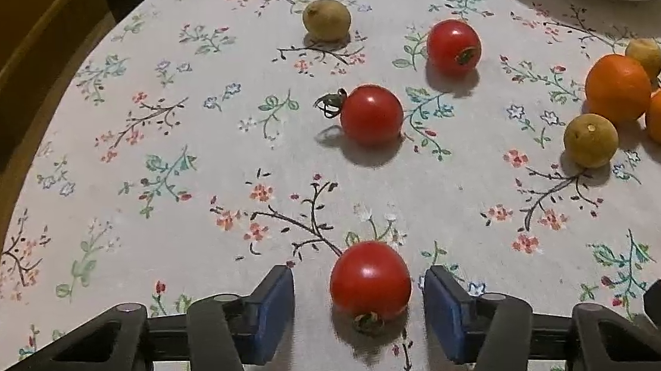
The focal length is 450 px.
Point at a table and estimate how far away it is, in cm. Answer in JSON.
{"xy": [136, 154], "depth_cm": 22.3}
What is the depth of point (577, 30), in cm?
25.9
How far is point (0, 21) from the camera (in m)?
0.550
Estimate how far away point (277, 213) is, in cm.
19.3
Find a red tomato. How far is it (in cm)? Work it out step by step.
Pixel: (370, 280)
Edge pixels: (343, 252), (398, 317)
Size in the image = √((398 − 343)² + (317 − 252)²) = 85 px
Actual size ≈ 3.0 cm
Distance = focal length × actual size / size in the image = 450 × 3.0 / 85 = 15.9 cm
